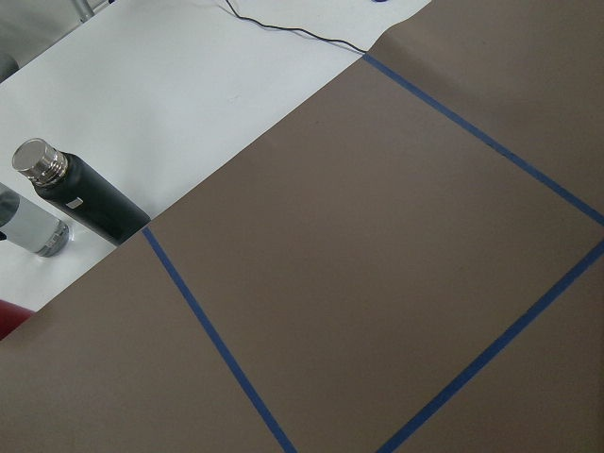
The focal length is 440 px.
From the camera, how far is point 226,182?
59.9cm

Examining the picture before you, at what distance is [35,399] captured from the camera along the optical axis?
1.721ft

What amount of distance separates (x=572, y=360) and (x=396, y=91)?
38.7 cm

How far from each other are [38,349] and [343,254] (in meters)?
0.404

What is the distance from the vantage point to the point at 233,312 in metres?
0.516

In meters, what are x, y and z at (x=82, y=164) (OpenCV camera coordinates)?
(-0.300, -0.088, 0.599)

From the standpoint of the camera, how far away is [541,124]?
53.2cm

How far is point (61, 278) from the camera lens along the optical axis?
725mm

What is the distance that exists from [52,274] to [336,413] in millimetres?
550

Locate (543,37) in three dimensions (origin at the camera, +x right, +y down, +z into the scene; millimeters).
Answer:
(323, -258, 587)

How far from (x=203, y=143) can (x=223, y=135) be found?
0.038 meters

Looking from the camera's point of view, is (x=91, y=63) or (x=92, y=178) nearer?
(x=92, y=178)

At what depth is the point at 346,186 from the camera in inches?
21.88

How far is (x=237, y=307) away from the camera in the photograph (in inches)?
20.41

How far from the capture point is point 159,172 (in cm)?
77.6

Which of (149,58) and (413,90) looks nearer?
(413,90)

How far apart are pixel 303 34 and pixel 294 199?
0.438m

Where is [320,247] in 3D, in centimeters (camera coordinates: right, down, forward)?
(2.1, 2.2, 52.7)

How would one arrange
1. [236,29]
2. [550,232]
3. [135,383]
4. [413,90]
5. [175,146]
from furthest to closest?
[236,29] > [175,146] > [413,90] > [135,383] > [550,232]

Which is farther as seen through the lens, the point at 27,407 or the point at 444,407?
the point at 27,407

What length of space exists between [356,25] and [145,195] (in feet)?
1.631

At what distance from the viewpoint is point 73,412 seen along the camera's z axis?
1.664ft

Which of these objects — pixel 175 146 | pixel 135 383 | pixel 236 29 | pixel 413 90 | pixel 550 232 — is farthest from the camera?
pixel 236 29
